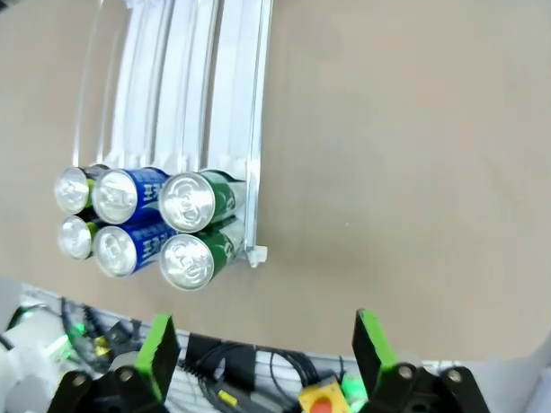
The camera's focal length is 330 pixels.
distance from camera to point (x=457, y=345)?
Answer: Approx. 0.383m.
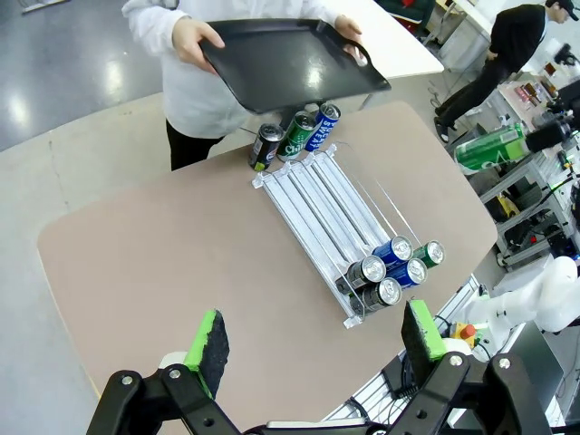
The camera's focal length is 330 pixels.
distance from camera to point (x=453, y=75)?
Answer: Approx. 3.418m.
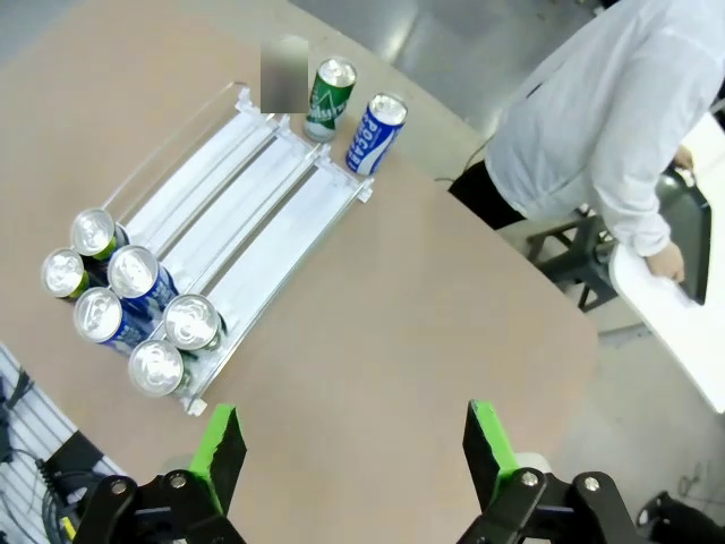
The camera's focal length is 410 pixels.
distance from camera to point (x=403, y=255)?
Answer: Approx. 0.577m.
